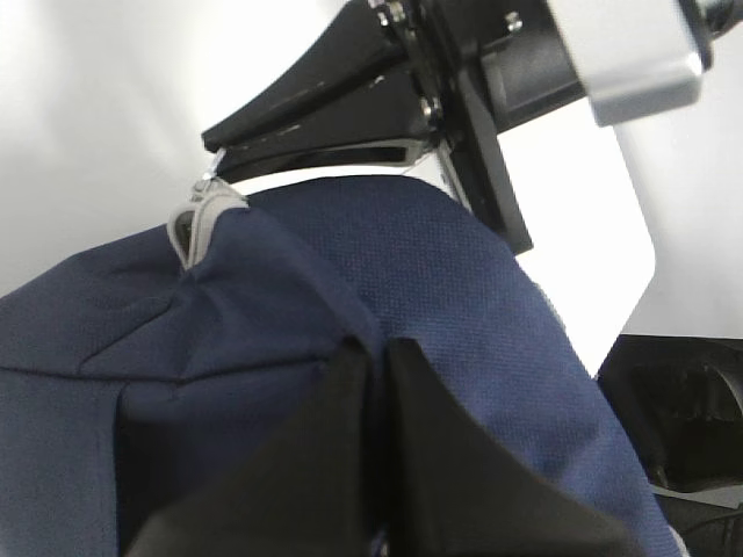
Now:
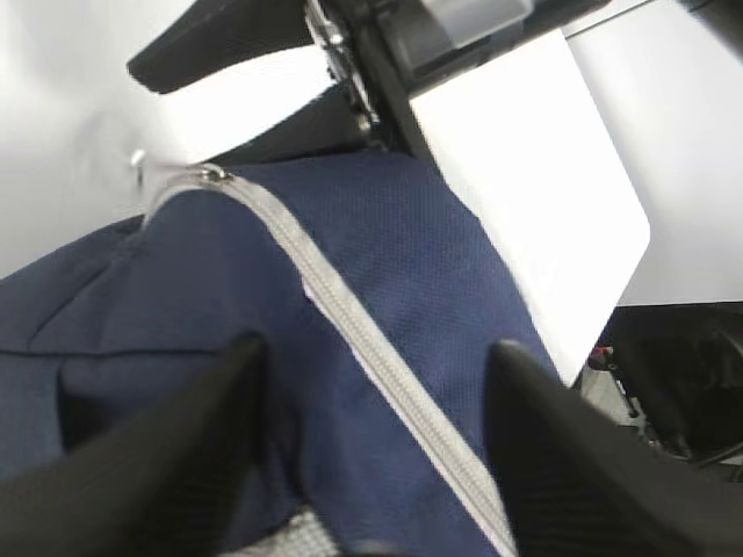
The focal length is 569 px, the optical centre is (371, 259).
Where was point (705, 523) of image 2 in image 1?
on the gripper
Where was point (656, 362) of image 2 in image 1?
[643, 390]
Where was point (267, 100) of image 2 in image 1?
hidden
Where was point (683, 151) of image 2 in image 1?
[698, 184]
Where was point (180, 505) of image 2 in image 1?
on the gripper
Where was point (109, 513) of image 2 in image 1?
on the gripper
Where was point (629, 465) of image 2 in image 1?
on the gripper
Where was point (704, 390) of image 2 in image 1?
[687, 421]
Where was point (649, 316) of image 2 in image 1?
[641, 343]
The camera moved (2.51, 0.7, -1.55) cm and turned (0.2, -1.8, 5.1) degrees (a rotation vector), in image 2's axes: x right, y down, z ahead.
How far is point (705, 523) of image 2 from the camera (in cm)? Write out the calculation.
Match in image 1: it moves with the camera, so can't triangulate
Estimated depth ≈ 6.1 cm
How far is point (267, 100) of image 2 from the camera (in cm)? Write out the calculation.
Match in image 1: hidden, so can't triangulate
Estimated depth ≈ 37.3 cm
